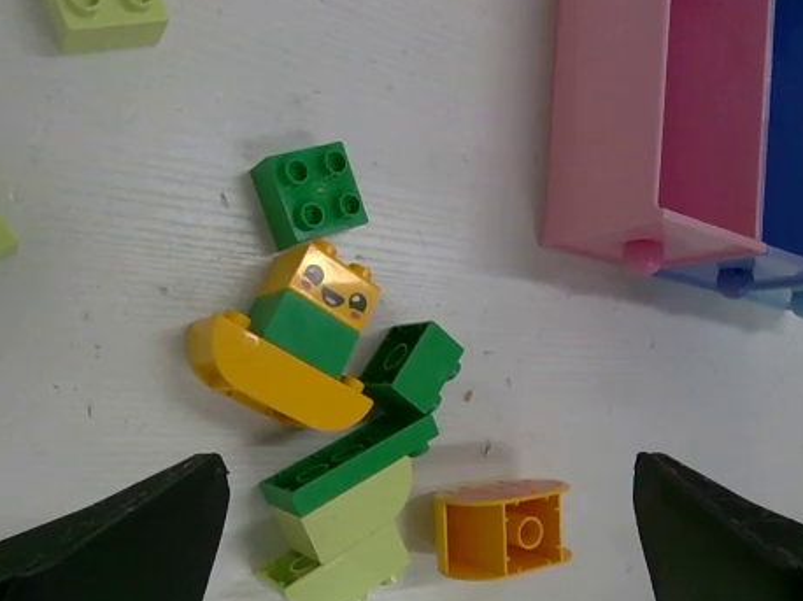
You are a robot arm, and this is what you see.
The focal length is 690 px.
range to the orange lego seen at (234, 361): 223 mm
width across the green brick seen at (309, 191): 35 mm
